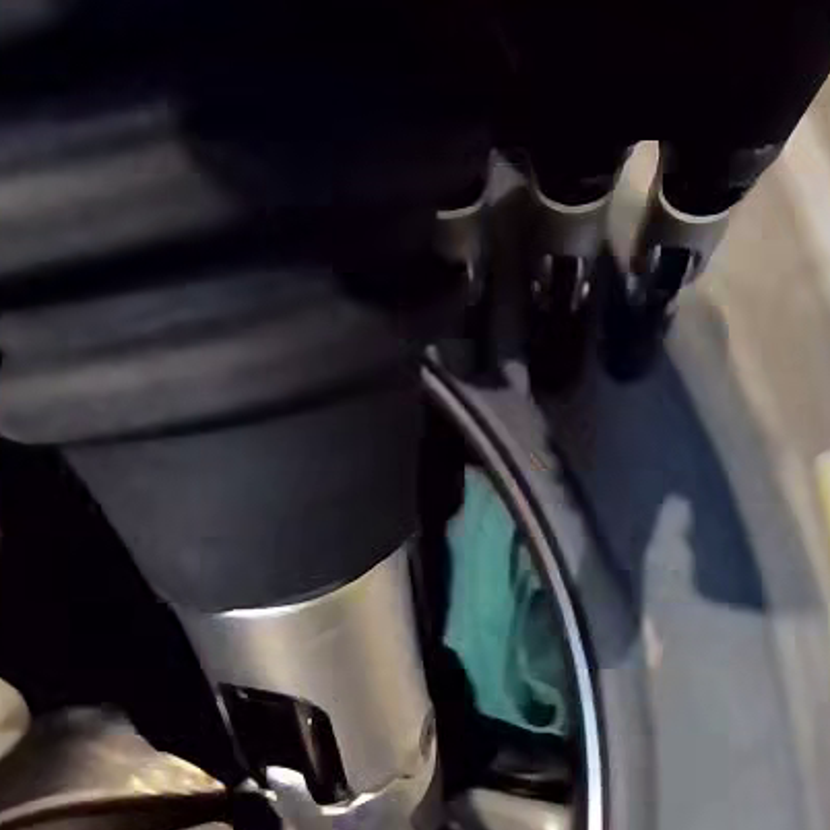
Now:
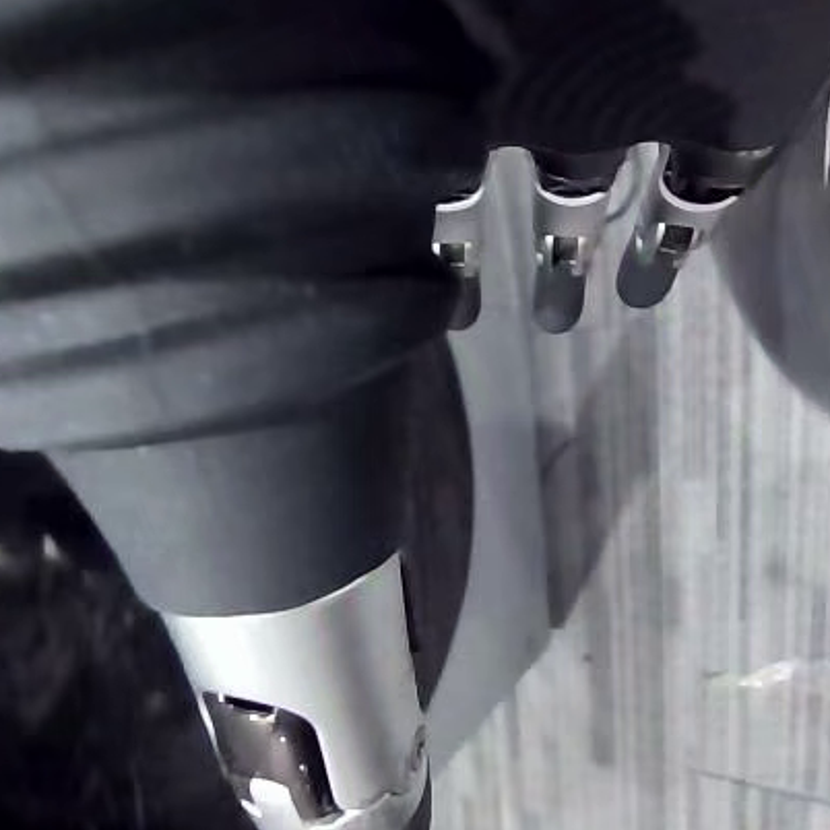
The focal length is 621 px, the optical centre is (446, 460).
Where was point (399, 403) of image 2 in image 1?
on the gripper
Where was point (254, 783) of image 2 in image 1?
on the gripper
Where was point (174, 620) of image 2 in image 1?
on the gripper
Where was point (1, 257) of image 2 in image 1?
on the gripper
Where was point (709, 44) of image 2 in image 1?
on the gripper
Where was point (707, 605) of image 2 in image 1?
out of view
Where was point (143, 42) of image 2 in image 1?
on the gripper
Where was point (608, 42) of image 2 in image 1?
on the gripper
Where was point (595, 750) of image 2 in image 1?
out of view
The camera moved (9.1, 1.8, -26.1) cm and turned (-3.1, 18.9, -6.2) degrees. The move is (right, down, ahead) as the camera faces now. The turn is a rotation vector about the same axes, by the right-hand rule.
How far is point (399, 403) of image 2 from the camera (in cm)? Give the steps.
Same point in image 1: it moves with the camera, so can't triangulate
Estimated depth ≈ 6.8 cm
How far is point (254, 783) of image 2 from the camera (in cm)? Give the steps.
Same point in image 1: it moves with the camera, so can't triangulate
Estimated depth ≈ 8.4 cm
